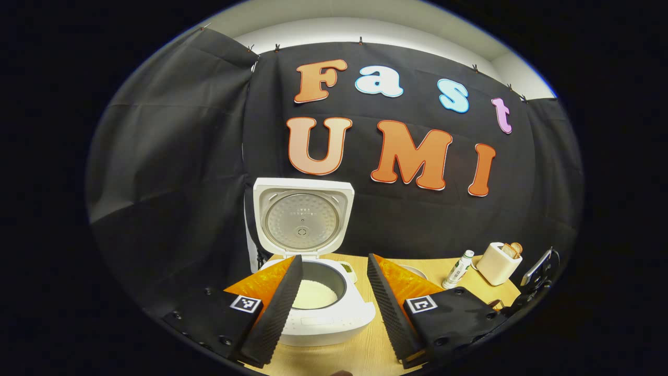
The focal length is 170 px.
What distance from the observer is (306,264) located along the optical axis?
1.485 feet

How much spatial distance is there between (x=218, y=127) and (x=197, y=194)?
1.271ft

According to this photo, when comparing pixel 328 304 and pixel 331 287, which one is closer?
pixel 328 304

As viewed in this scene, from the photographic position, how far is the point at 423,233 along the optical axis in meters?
0.701

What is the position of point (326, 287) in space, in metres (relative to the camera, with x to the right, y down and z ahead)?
(-0.022, 0.346, 0.447)

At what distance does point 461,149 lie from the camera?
0.582m

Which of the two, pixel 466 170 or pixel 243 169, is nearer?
pixel 466 170

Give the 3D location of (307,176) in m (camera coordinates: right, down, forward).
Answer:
(-0.135, -0.085, 0.827)

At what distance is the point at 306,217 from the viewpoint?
419mm

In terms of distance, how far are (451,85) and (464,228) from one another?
839mm

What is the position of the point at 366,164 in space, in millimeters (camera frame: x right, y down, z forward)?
(141, -132, 717)

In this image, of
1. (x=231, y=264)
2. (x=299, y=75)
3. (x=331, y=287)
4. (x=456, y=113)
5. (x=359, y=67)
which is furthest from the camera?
(x=231, y=264)

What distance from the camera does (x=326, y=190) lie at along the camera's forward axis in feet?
1.247

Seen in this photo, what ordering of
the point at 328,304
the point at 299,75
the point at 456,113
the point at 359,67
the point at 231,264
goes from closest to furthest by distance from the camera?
the point at 328,304 < the point at 456,113 < the point at 359,67 < the point at 299,75 < the point at 231,264

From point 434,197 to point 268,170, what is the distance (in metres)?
0.873

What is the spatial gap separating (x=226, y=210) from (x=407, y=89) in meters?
1.169

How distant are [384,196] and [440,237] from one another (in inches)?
15.42

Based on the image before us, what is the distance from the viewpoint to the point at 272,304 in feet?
0.227

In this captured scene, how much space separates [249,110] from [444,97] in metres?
1.068

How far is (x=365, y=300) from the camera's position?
442mm

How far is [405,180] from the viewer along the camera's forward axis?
68.4 cm

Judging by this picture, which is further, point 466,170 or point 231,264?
point 231,264

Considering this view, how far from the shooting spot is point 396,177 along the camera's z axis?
0.689 metres
